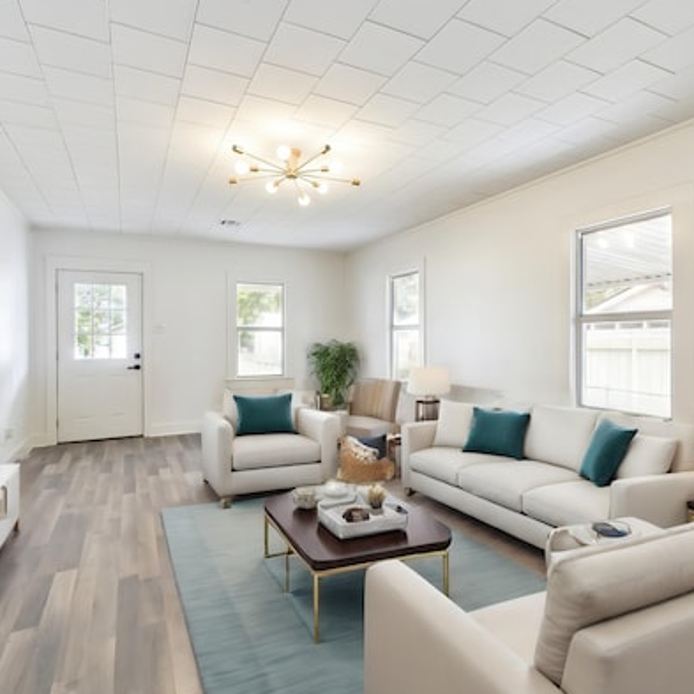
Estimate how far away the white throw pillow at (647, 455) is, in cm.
291.0
